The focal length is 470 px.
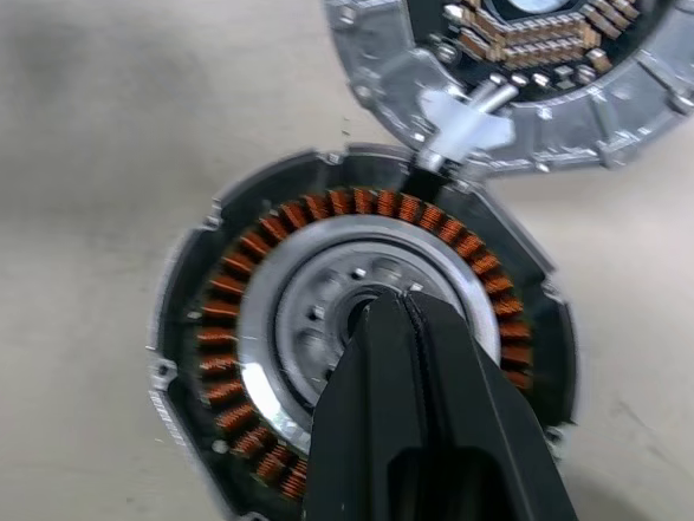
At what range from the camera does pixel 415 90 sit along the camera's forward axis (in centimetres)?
11.1

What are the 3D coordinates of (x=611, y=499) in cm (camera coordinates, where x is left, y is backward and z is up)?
(-6.9, -12.0, -6.2)

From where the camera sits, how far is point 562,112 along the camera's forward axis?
111 mm

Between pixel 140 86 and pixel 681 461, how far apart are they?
20.0 centimetres

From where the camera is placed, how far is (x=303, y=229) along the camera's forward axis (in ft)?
0.36

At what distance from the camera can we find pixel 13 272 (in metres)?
0.13

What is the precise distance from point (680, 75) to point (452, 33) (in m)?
0.05

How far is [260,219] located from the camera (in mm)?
112

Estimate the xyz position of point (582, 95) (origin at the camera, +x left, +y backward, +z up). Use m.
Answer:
(-0.056, -0.110, 0.039)

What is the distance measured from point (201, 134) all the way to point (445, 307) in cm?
10.6

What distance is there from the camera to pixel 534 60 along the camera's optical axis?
10.9cm

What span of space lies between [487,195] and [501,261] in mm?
18

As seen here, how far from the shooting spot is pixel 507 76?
110 millimetres

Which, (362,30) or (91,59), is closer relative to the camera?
(362,30)

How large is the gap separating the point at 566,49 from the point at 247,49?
0.11m

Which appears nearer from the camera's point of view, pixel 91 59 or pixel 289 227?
pixel 289 227

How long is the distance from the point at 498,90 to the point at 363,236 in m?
0.05

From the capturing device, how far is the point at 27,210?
134 mm

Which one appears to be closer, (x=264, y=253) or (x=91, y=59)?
(x=264, y=253)

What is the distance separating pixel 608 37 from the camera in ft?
0.34

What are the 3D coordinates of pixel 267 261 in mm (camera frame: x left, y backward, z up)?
(18, -107, 0)
